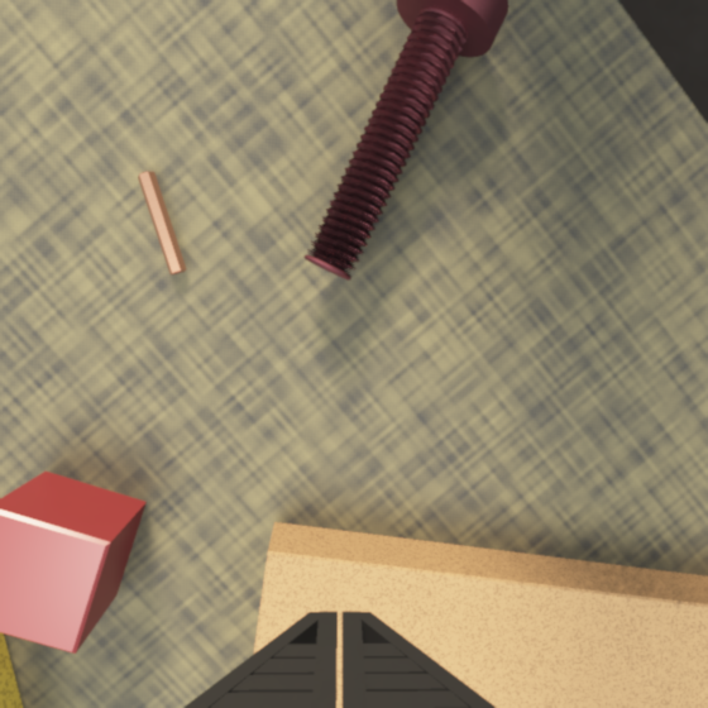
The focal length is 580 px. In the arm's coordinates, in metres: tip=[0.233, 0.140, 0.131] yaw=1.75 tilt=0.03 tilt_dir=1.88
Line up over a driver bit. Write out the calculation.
Driver bit: at (162, 223)
Spot straight below the gripper: (331, 426)
Gap right in the picture ~ -0.066 m
Gap up in the picture ~ 0.081 m
Picture right, in the arm's axes = (cos(yaw), sin(yaw)) = (cos(1.75), sin(1.75)) = (-0.178, 0.984)
Picture up, in the arm's axes = (-sin(yaw), cos(yaw)) = (-0.984, -0.178)
Move = gap right * picture right + gap up * picture up = -0.066 * (-0.178, 0.984) + 0.081 * (-0.984, -0.178) = (-0.068, -0.079) m
Goal = tip + move = (0.233, 0.140) + (-0.068, -0.079) = (0.165, 0.061) m
Length of the move = sqrt((-0.068)**2 + (-0.079)**2) = 0.104 m
Lined up before moving (within 0.02 m)? 0.104 >= 0.02, so no
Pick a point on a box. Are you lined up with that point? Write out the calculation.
Box: at (503, 616)
Spot straight below the gripper: (331, 426)
Gap right in the picture ~ 0.066 m
Gap up in the picture ~ -0.067 m
Picture right, in the arm's axes = (cos(yaw), sin(yaw)) = (cos(1.75), sin(1.75)) = (-0.178, 0.984)
Picture up, in the arm's axes = (-sin(yaw), cos(yaw)) = (-0.984, -0.178)
Move = gap right * picture right + gap up * picture up = 0.066 * (-0.178, 0.984) + (-0.067) * (-0.984, -0.178) = (0.054, 0.077) m
Goal = tip + move = (0.233, 0.140) + (0.054, 0.077) = (0.287, 0.217) m
Length of the move = sqrt(0.054**2 + 0.077**2) = 0.094 m
Lined up (within 0.02 m)? 0.094 >= 0.02, so no
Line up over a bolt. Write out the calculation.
Bolt: at (401, 119)
Spot straight below the gripper: (331, 426)
Gap right in the picture ~ 0.024 m
Gap up in the picture ~ 0.116 m
Picture right, in the arm's axes = (cos(yaw), sin(yaw)) = (cos(1.75), sin(1.75)) = (-0.178, 0.984)
Picture up, in the arm's axes = (-sin(yaw), cos(yaw)) = (-0.984, -0.178)
Move = gap right * picture right + gap up * picture up = 0.024 * (-0.178, 0.984) + 0.116 * (-0.984, -0.178) = (-0.118, 0.003) m
Goal = tip + move = (0.233, 0.140) + (-0.118, 0.003) = (0.115, 0.143) m
Length of the move = sqrt((-0.118)**2 + 0.003**2) = 0.118 m
Lined up before moving (within 0.02 m)? 0.118 >= 0.02, so no
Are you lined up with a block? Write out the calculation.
Block: at (62, 558)
Spot straight below the gripper: (331, 426)
Gap right in the picture ~ -0.091 m
Gap up in the picture ~ -0.036 m
Picture right, in the arm's axes = (cos(yaw), sin(yaw)) = (cos(1.75), sin(1.75)) = (-0.178, 0.984)
Picture up, in the arm's axes = (-sin(yaw), cos(yaw)) = (-0.984, -0.178)
Move = gap right * picture right + gap up * picture up = -0.091 * (-0.178, 0.984) + (-0.036) * (-0.984, -0.178) = (0.052, -0.083) m
Goal = tip + move = (0.233, 0.140) + (0.052, -0.083) = (0.285, 0.057) m
Length of the move = sqrt(0.052**2 + (-0.083)**2) = 0.098 m
Lined up (within 0.02 m)? 0.098 >= 0.02, so no
